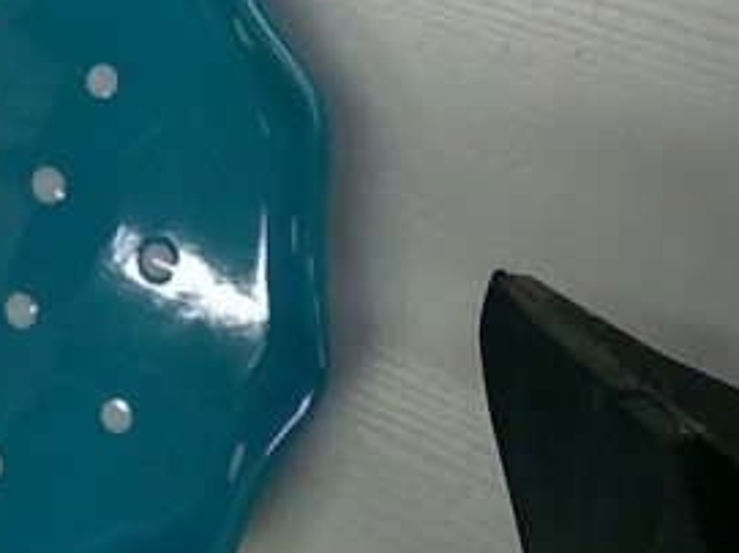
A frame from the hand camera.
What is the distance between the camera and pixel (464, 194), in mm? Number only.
221
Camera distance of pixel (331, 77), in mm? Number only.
223
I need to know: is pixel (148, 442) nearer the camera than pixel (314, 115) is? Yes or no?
No.
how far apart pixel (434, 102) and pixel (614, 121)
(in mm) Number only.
35
